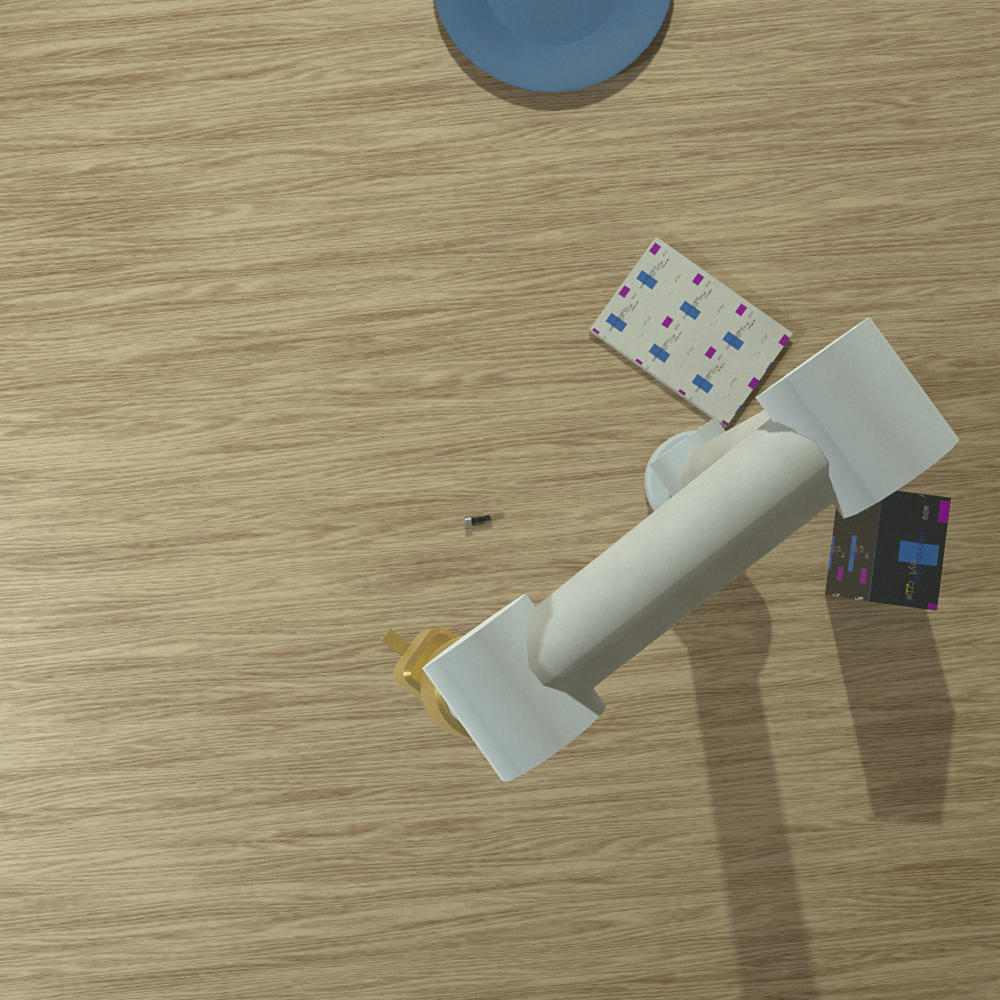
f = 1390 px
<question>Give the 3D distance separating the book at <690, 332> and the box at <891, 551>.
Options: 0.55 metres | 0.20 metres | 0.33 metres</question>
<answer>0.33 metres</answer>
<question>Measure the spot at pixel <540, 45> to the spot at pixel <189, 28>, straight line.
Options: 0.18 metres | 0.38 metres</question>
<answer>0.38 metres</answer>
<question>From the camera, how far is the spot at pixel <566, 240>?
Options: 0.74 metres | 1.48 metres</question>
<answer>1.48 metres</answer>
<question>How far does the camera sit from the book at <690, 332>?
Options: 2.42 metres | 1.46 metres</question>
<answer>1.46 metres</answer>
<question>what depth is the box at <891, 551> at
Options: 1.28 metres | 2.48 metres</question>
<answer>1.28 metres</answer>
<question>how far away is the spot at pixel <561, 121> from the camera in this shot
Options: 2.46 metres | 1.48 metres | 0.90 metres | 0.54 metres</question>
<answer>1.48 metres</answer>
